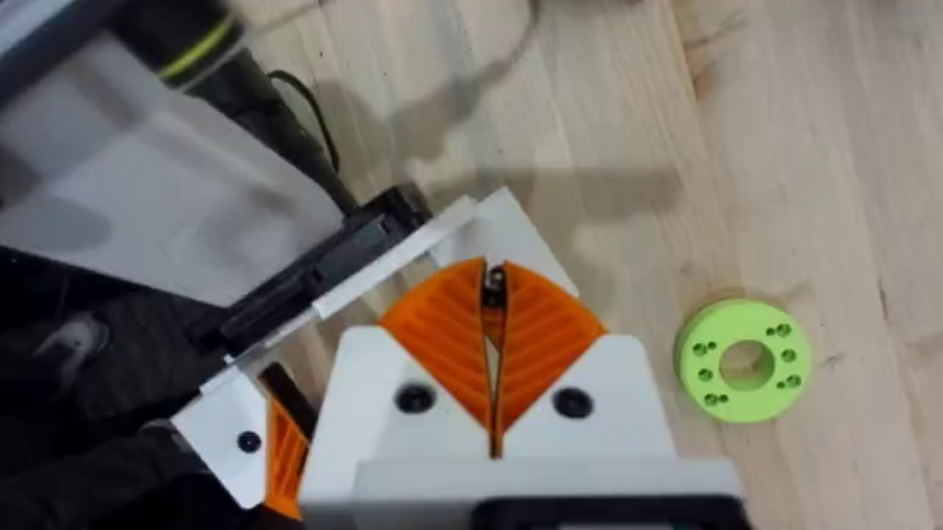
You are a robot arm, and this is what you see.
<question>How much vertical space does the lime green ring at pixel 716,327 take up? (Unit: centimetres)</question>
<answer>2 cm</answer>
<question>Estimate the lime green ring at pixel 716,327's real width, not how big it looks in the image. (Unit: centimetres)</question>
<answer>9 cm</answer>
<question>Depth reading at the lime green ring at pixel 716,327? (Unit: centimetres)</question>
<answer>37 cm</answer>
